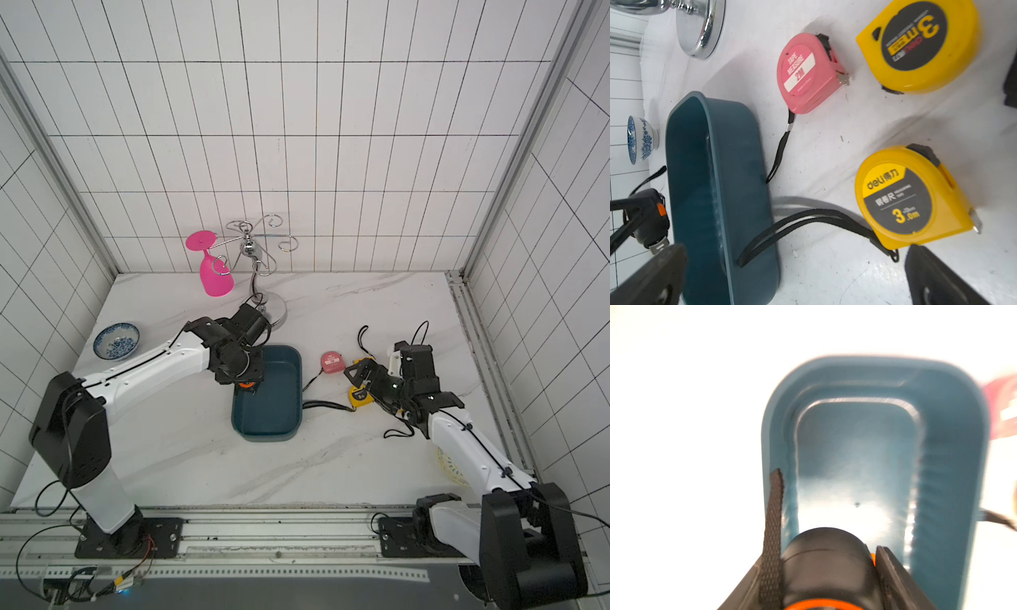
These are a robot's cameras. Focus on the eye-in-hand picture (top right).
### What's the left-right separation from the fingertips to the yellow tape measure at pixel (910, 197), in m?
right: 0.06 metres

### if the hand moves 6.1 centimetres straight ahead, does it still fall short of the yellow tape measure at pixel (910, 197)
no

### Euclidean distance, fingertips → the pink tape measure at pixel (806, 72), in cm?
14 centimetres

